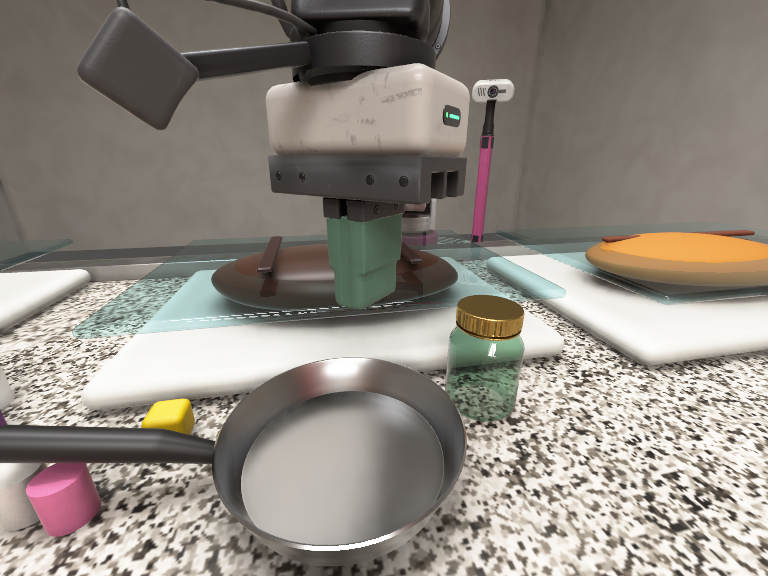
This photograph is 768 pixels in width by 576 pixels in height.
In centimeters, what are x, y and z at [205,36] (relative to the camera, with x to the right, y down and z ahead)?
(-194.0, -273.3, 372.6)

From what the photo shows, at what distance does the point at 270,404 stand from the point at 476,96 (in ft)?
4.437

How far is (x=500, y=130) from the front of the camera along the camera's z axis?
472.9 centimetres

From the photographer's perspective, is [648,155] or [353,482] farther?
[648,155]

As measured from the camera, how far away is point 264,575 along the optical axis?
194 millimetres

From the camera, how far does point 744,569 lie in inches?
7.77

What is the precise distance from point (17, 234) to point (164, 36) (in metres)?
2.820

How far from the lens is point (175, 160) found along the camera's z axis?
13.357ft

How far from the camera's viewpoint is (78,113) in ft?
12.252

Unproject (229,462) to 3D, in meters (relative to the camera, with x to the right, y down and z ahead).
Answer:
(-0.108, 0.123, 0.241)

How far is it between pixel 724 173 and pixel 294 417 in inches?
142.11

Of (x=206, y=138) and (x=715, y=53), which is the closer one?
(x=715, y=53)

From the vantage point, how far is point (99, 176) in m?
3.973

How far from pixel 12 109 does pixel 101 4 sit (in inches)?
57.18

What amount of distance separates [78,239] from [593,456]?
18.122ft

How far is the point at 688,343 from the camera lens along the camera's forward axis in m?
0.386

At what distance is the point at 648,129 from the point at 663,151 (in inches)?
10.89

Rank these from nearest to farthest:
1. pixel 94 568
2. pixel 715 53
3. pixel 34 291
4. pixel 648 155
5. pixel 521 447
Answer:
pixel 94 568
pixel 521 447
pixel 34 291
pixel 715 53
pixel 648 155

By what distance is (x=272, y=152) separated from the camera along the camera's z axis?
167.37 inches

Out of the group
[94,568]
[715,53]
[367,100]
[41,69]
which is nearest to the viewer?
[367,100]

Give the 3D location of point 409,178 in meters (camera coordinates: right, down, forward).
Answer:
(0.011, -0.046, 0.145)

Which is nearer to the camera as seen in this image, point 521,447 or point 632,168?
point 521,447

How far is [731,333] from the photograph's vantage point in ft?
1.323
